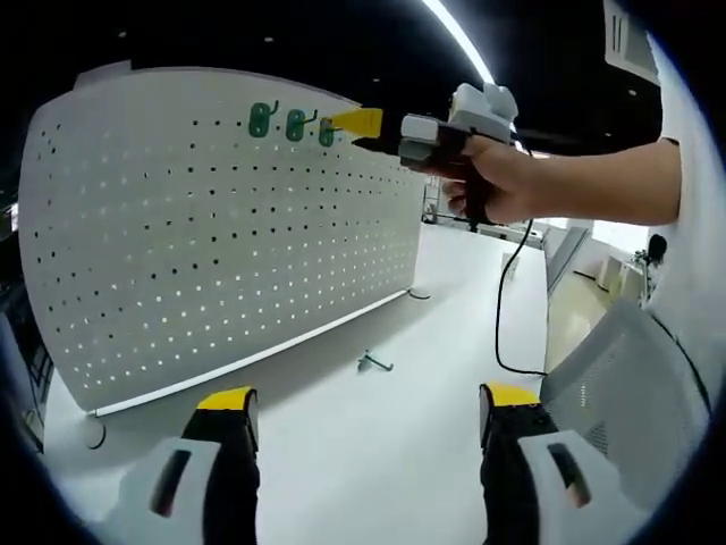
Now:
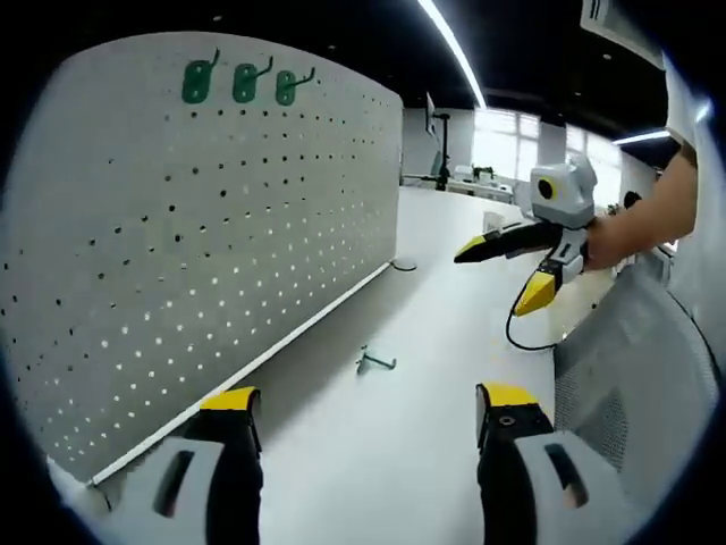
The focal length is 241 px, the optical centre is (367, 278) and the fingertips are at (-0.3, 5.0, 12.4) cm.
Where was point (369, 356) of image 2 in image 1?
[371, 357]
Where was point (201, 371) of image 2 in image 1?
[212, 349]
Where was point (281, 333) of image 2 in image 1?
[290, 334]
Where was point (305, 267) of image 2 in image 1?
[317, 282]
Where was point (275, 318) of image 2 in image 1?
[284, 320]
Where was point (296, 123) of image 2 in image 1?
[333, 161]
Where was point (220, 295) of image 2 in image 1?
[240, 291]
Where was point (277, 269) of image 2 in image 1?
[292, 279]
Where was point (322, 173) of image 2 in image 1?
[350, 203]
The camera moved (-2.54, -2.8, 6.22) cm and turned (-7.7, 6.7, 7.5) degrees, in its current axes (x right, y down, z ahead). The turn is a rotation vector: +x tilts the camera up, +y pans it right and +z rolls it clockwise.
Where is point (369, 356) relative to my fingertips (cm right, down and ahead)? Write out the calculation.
In image 1: (371, 357)
Lens distortion: small
Corrected for the turn = (371, 357) rotated by (7.7, -6.7, -7.5) degrees = (351, 323)
Shift in y = 323 - 356 = -33 px
Pixels from centre = 323 - 278 = 45 px
Depth = (focal length * move down - pixels from centre * move ahead) / shift = (241 * (-2.8) - 45 * 6.22) / (-33) = (-674.8 - 279.9) / (-33) = -954.7 / (-33) = 28.9 cm
Right of the camera ≈ 0.3 cm
Down from the camera ≈ 9.7 cm
From the fingertips = (right, down, depth) - fingertips = (0.3, 9.7, 28.9) - (-0.3, 5.0, 12.4) = (0.6, 4.7, 16.5) cm
Would closing now pinch that exact spot? no
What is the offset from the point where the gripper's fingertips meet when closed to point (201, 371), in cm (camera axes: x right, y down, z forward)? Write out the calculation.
In image 1: (212, 349)
Lens distortion: too large to triangulate
Depth by eye ≈ 19.5 cm
Right of the camera ≈ -17.5 cm
Down from the camera ≈ 9.9 cm
From the fingertips = (right, down, depth) - fingertips = (-17.5, 9.9, 19.5) - (-0.3, 5.0, 12.4) = (-17.2, 4.9, 7.1) cm
Would closing now pinch that exact spot? no
